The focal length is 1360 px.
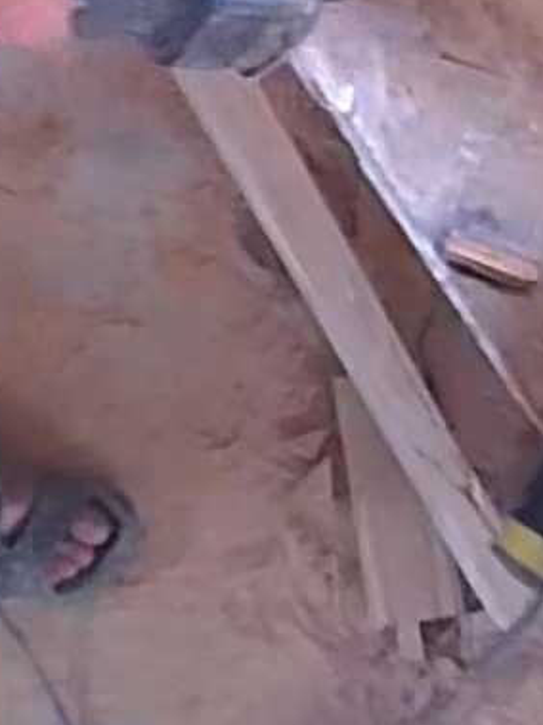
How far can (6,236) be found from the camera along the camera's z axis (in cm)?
118.6

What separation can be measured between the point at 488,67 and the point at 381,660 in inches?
28.93

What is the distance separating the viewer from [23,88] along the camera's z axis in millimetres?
1158

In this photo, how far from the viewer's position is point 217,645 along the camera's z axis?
1169mm

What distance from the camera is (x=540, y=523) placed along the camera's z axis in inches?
19.06

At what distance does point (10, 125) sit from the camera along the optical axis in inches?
45.81

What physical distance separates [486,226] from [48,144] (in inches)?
28.64

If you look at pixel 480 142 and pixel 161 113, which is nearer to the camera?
pixel 480 142

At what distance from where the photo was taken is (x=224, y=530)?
1.175 meters

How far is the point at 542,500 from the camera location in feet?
1.603

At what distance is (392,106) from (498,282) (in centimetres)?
7.7

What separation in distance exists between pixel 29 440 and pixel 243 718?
0.956 feet

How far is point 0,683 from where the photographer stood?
1.145 metres

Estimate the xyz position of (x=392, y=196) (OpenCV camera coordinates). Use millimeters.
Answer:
(47, -64, 523)

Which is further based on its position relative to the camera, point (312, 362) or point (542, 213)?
point (312, 362)

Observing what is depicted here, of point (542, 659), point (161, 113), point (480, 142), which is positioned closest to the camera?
point (542, 659)

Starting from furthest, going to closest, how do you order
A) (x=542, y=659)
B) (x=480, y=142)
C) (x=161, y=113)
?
(x=161, y=113)
(x=480, y=142)
(x=542, y=659)

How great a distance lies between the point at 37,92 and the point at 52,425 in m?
0.288

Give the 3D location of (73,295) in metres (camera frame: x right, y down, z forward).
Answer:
(-0.174, -0.059, 1.194)

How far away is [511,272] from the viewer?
1.640 ft

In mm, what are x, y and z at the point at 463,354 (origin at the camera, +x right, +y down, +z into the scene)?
(156, -7, 1111)

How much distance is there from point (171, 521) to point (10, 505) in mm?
137
